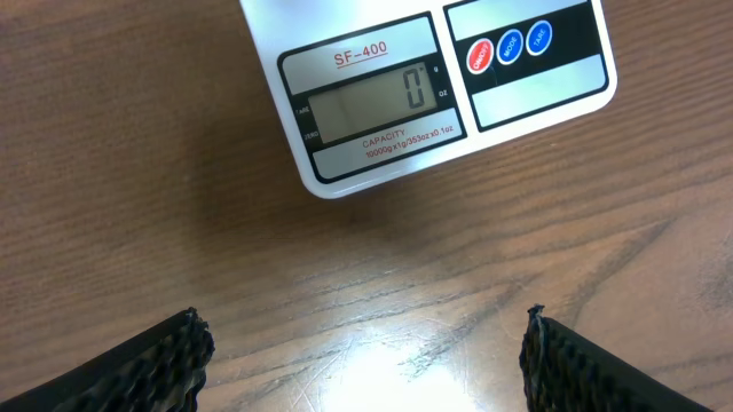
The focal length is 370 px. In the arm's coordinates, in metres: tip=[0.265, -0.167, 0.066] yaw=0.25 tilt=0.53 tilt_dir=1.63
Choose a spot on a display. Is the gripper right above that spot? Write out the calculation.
Display: at (391, 96)
Going straight down, the gripper lands at: (348, 291)
Error right in the picture ≈ 0.015 m
Error up in the picture ≈ 0.084 m
Picture right, in the arm's axes = (cos(yaw), sin(yaw)) = (cos(0.25), sin(0.25)) = (0.969, 0.247)
Picture up, in the arm's axes = (-sin(yaw), cos(yaw)) = (-0.247, 0.969)
Move = error right × picture right + error up × picture up = 0.015 × (0.969, 0.247) + 0.084 × (-0.247, 0.969) = (-0.006, 0.085) m
New position = tip + move = (0.265, -0.167) + (-0.006, 0.085) = (0.259, -0.082) m
Length of the move = √((-0.006)² + 0.085²) = 0.085 m
Lined up (within 0.02 m)? 0.085 ≥ 0.02, so no
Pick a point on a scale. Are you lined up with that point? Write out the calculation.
Scale: at (410, 81)
Going straight down, the gripper lands at: (348, 291)
Error right in the picture ≈ 0.023 m
Error up in the picture ≈ 0.091 m
Picture right, in the arm's axes = (cos(yaw), sin(yaw)) = (cos(0.25), sin(0.25)) = (0.969, 0.247)
Picture up, in the arm's axes = (-sin(yaw), cos(yaw)) = (-0.247, 0.969)
Move = error right × picture right + error up × picture up = 0.023 × (0.969, 0.247) + 0.091 × (-0.247, 0.969) = (0.000, 0.094) m
New position = tip + move = (0.265, -0.167) + (0.000, 0.094) = (0.265, -0.073) m
Length of the move = √(0.000² + 0.094²) = 0.094 m
Lined up (within 0.02 m)? 0.094 ≥ 0.02, so no
